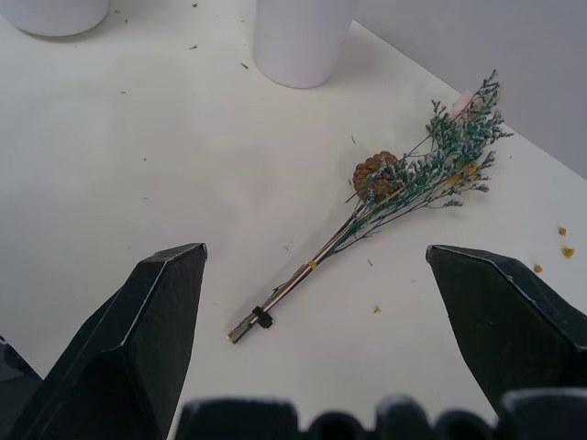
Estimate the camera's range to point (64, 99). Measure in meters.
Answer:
0.273 meters.
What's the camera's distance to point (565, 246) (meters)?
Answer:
Approximately 0.328 meters.
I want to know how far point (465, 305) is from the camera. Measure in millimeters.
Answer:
Maybe 85 millimeters.
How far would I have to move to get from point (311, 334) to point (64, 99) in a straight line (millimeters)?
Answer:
That's roughly 251 millimeters.
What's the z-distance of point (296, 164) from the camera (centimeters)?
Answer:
I'd estimate 29.6 centimeters.
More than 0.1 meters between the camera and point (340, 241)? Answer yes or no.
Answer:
Yes.
